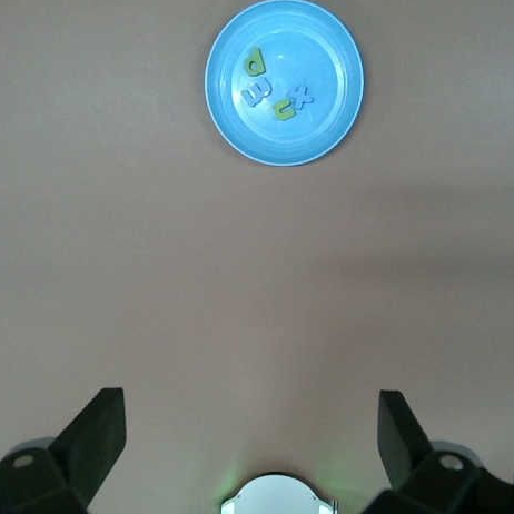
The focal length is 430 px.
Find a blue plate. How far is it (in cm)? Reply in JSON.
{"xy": [283, 68], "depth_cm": 55.3}
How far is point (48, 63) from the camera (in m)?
0.565
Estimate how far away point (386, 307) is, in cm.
63.4
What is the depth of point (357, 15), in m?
0.539
